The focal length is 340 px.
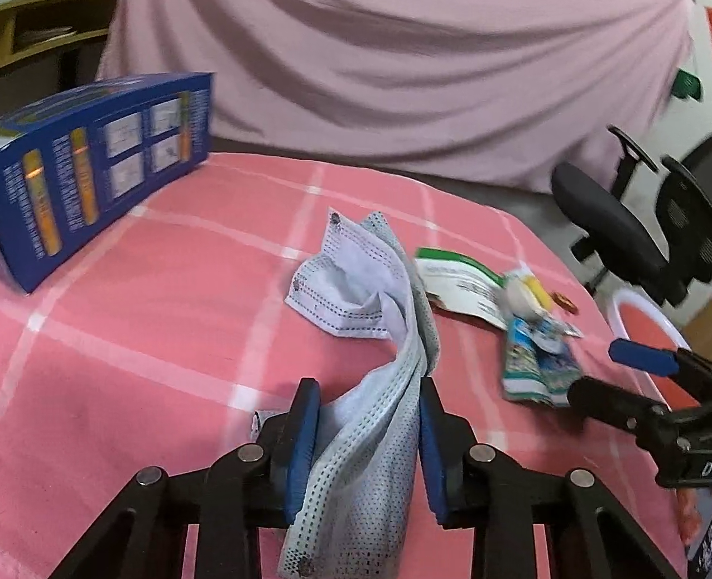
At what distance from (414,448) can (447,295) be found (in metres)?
0.117

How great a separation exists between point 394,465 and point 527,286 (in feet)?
0.621

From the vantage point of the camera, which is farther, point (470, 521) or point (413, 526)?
point (413, 526)

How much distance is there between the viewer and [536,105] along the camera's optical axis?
851 mm

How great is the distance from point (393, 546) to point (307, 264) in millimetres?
124

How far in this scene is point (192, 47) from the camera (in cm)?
70.0

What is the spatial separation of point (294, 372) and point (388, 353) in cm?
4.6

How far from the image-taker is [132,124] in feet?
0.488

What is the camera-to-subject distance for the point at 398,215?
0.931 ft

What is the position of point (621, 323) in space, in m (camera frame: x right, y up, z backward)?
(0.304, -0.035, -0.305)

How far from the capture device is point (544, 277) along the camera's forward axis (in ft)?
0.981

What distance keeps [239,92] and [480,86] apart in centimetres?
69.8

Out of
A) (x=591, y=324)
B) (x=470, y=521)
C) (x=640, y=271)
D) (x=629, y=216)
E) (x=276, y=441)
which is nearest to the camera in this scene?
(x=470, y=521)

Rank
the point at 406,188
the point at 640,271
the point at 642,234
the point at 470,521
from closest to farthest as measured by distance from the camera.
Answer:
the point at 470,521
the point at 406,188
the point at 640,271
the point at 642,234

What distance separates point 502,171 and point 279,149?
719 millimetres

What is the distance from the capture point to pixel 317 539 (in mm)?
69

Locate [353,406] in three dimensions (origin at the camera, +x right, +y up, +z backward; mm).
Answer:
(-1, -36, -101)

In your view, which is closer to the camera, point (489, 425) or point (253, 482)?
point (253, 482)

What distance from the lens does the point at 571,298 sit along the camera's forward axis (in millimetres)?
286

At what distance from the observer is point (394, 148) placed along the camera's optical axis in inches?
38.07

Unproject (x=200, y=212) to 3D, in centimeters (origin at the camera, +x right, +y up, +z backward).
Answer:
(-9.9, 5.0, -19.9)

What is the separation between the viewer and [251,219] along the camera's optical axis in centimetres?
21.0

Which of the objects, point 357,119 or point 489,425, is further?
point 357,119
